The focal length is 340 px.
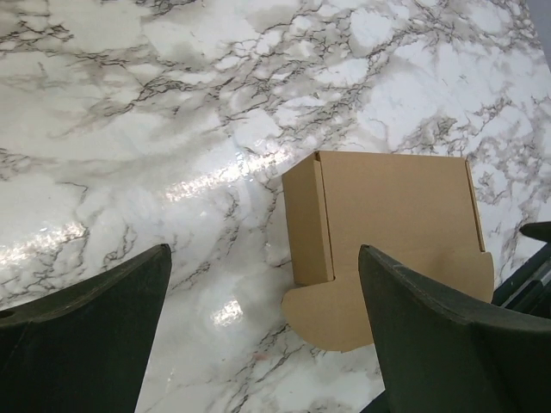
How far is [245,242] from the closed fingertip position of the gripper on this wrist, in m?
0.114

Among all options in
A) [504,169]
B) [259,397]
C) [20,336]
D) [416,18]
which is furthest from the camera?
[504,169]

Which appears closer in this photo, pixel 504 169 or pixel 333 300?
pixel 333 300

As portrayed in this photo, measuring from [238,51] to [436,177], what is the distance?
0.203 m

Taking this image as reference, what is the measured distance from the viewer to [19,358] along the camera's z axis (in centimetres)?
6.3

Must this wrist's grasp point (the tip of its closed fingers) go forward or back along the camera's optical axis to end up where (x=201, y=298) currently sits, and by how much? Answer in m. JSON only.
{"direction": "forward", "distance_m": 0.091}

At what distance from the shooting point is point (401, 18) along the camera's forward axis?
38.8 cm

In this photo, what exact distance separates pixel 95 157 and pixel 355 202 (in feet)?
0.599

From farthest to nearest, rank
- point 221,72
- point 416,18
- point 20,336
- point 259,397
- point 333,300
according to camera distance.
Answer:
point 416,18, point 221,72, point 259,397, point 333,300, point 20,336

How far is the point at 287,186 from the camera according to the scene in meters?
0.274

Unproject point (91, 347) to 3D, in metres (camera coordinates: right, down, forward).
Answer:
(-0.048, 0.036, 0.087)

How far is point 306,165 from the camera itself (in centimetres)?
24.7

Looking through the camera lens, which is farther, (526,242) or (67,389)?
(526,242)

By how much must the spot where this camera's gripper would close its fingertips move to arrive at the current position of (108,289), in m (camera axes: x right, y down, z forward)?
(-0.042, 0.004, -0.054)

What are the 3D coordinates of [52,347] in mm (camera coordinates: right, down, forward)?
(-49, 29, 72)

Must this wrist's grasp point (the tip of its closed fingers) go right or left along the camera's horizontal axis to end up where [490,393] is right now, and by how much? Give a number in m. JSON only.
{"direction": "right", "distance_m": 0.046}

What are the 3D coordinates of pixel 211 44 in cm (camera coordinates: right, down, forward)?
(-5.4, -13.4, 27.1)

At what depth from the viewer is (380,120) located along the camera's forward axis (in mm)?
349

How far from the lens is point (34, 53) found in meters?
0.212

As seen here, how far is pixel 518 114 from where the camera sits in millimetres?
484

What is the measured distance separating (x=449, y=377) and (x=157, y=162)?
21.8 centimetres

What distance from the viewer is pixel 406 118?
0.368 metres

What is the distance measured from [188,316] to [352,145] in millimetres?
212

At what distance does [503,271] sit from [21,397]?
1.576 ft

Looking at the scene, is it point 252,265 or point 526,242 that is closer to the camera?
point 252,265

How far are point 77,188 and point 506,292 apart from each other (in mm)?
470

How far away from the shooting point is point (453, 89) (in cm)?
41.6
